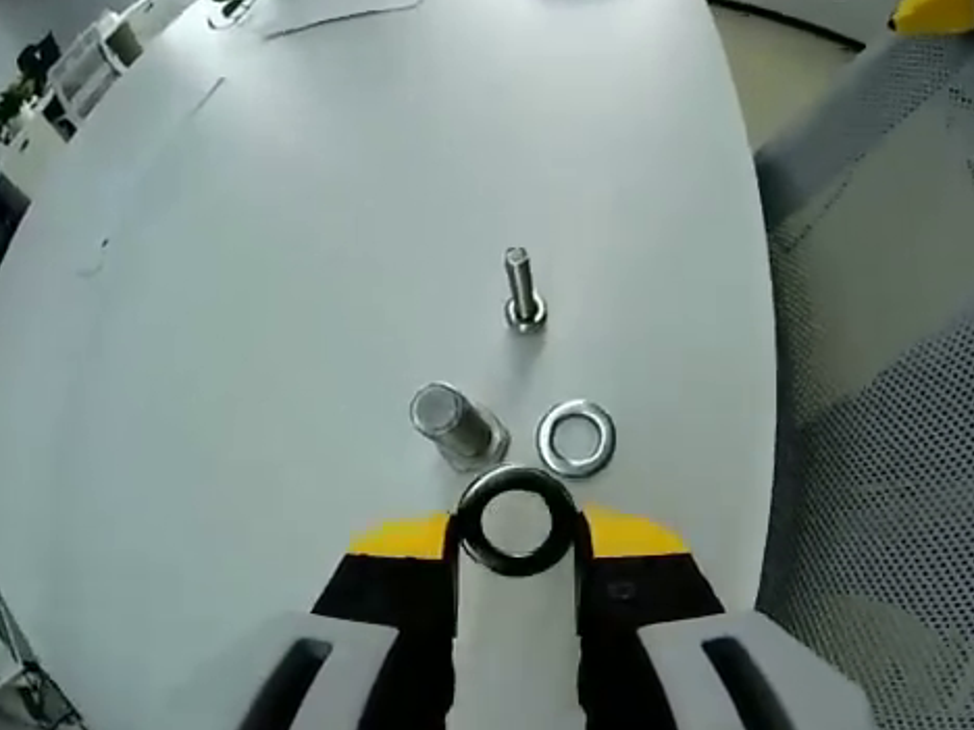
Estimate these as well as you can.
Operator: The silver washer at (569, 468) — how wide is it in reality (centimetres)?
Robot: Width-wise, the silver washer at (569, 468) comes in at 3.6 centimetres.
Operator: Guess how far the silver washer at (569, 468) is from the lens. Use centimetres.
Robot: The silver washer at (569, 468) has a depth from the camera of 19.2 centimetres.
